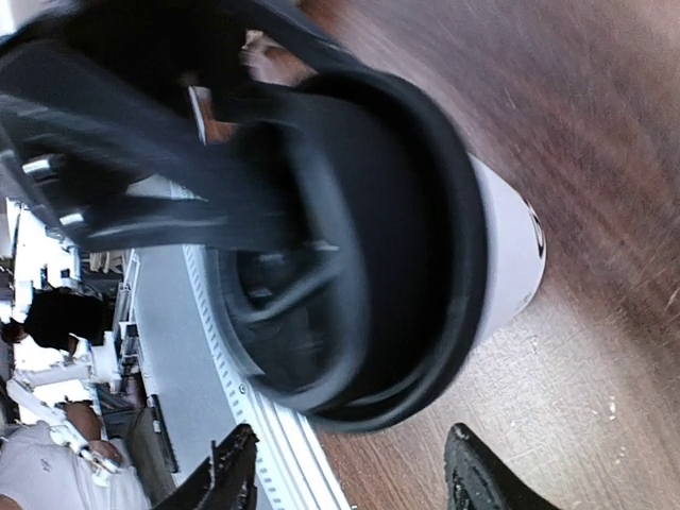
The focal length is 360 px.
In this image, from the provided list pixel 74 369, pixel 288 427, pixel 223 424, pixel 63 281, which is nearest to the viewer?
pixel 288 427

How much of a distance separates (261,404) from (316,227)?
0.969 ft

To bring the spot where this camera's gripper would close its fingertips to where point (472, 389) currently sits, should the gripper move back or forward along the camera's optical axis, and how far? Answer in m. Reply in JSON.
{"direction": "forward", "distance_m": 0.075}

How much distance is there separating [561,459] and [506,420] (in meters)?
0.036

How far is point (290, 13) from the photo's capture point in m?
0.090

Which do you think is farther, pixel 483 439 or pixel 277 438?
pixel 277 438

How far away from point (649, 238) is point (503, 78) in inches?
4.01

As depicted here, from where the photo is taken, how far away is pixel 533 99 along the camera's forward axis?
0.143 m

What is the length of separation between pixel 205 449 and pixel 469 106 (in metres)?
0.505

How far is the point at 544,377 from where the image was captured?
0.462 ft

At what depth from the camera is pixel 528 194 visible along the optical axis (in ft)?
0.486

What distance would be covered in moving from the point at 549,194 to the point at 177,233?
145 millimetres

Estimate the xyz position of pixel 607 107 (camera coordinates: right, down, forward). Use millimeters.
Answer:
(113, -62, 118)

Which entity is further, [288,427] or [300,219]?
[288,427]

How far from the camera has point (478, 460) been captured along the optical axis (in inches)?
2.73

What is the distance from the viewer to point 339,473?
0.776 ft

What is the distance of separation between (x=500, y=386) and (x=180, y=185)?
0.162 m

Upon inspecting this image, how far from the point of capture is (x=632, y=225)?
11.4 centimetres

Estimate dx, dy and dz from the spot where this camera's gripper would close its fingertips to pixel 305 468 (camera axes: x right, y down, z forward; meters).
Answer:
(-0.035, 0.126, 0.172)

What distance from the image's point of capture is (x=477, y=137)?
16.6 centimetres

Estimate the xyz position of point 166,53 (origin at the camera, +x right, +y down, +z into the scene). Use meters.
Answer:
(-0.062, -0.069, 0.101)

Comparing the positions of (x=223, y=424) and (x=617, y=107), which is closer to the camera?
(x=617, y=107)

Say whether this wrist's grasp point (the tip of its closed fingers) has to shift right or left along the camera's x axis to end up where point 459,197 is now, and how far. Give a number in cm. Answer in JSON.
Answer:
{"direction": "right", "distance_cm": 1.6}

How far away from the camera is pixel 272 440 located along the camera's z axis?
0.968 ft

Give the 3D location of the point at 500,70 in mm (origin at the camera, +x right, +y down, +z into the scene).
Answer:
(78, -91, 153)

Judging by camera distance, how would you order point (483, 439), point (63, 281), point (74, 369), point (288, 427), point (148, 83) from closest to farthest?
1. point (148, 83)
2. point (483, 439)
3. point (288, 427)
4. point (74, 369)
5. point (63, 281)

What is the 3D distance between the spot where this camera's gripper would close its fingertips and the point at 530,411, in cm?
10.2
